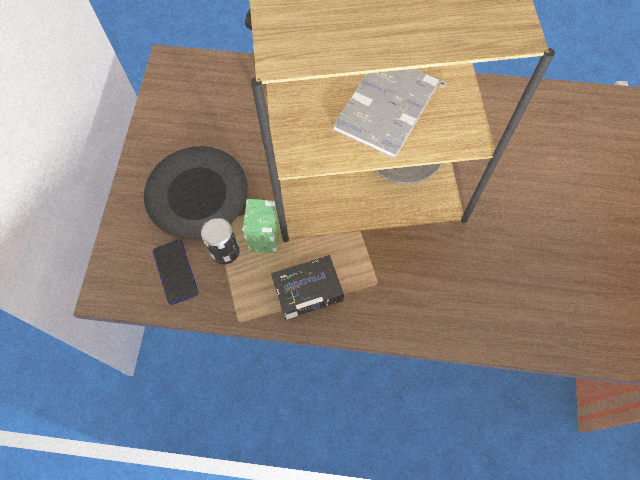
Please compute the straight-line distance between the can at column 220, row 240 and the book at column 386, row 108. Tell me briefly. Roughly 1.4 ft in a straight line.
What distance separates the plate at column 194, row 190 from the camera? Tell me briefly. Somewhere near 4.6 ft.
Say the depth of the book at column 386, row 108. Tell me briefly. Roughly 3.7 ft.
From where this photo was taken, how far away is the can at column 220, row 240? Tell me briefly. Maybe 4.0 ft.
